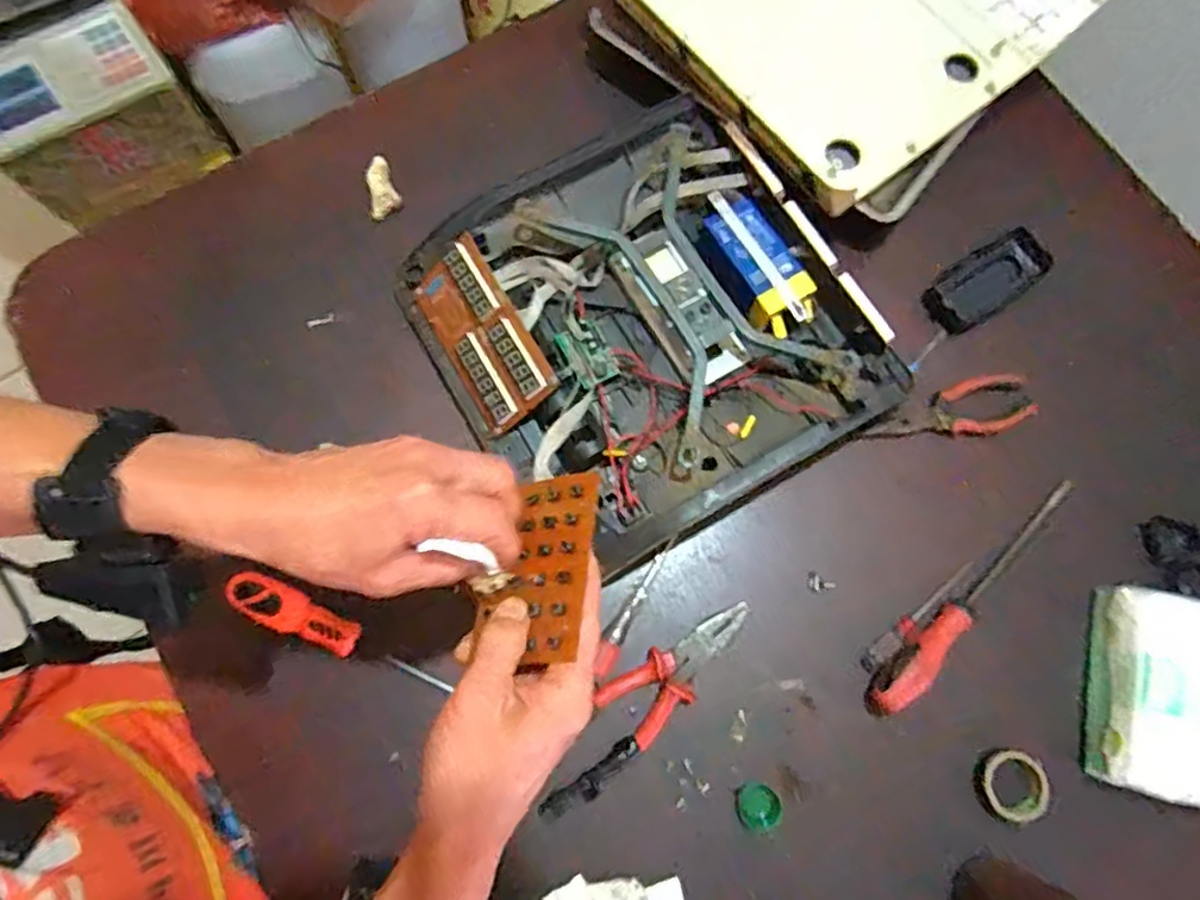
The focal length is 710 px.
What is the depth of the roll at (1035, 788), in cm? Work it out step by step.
Edge pixels: (1014, 748), (1014, 825)
Physical span across the view ≈ 5.7 cm
Span in pixels = 825 - 748 = 77 px
Distance from the camera = focal length · physical span / span in pixels = 710 · 5.7 / 77 = 52.6 cm
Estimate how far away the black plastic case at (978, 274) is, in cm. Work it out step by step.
Edge pixels: (929, 318), (1041, 244)
Physical span across the view ≈ 12.1 cm
Span in pixels = √((1041 - 929)² + (318 - 244)²) = 134 px
Distance from the camera = focal length · physical span / span in pixels = 710 · 12.1 / 134 = 64.1 cm
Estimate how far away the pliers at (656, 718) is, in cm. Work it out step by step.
Edge pixels: (744, 602), (539, 814)
Physical span across the view ≈ 22.2 cm
Span in pixels = √((744 - 539)² + (814 - 602)²) = 295 px
Distance from the camera = focal length · physical span / span in pixels = 710 · 22.2 / 295 = 53.4 cm
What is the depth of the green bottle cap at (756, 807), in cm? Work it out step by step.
Edge pixels: (759, 783), (759, 832)
Physical span across the view ≈ 3.6 cm
Span in pixels = 832 - 783 = 49 px
Distance from the camera = focal length · physical span / span in pixels = 710 · 3.6 / 49 = 52.2 cm
